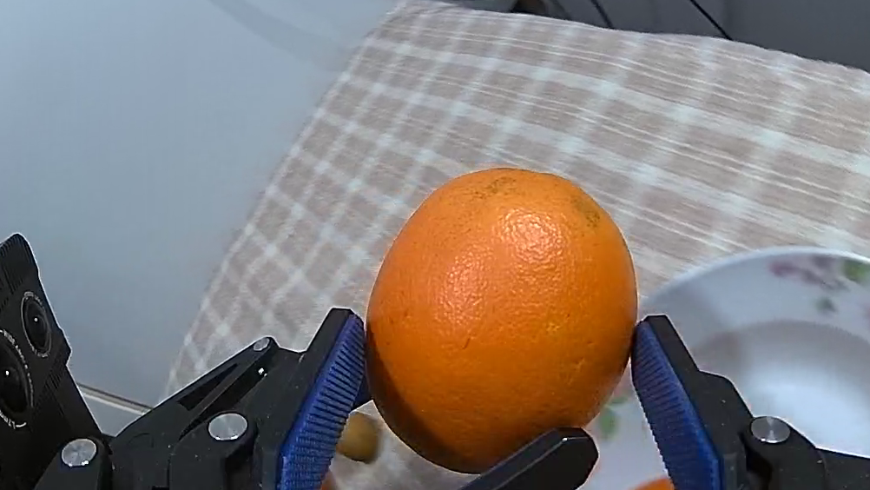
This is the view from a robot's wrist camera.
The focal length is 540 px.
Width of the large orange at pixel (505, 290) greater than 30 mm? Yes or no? Yes
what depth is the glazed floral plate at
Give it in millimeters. 159
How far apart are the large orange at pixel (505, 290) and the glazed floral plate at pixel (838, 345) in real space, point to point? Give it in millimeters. 141
